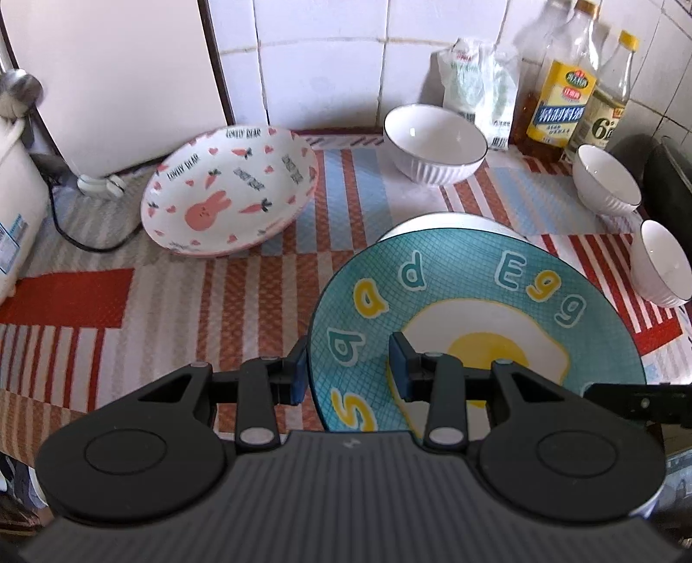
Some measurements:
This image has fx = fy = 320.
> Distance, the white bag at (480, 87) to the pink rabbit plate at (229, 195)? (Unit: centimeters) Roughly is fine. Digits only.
33
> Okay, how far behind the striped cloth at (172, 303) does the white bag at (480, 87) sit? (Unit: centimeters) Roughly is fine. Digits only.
7
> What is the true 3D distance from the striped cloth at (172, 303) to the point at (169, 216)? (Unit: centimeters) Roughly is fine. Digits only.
10
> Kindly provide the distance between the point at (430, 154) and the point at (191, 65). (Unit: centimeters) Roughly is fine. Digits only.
30
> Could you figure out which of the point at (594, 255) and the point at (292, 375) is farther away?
point at (594, 255)
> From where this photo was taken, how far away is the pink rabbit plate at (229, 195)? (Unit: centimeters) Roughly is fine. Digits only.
33
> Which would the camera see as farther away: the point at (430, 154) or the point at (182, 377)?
point at (430, 154)
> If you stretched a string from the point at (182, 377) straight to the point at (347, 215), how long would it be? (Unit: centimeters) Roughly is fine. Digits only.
26
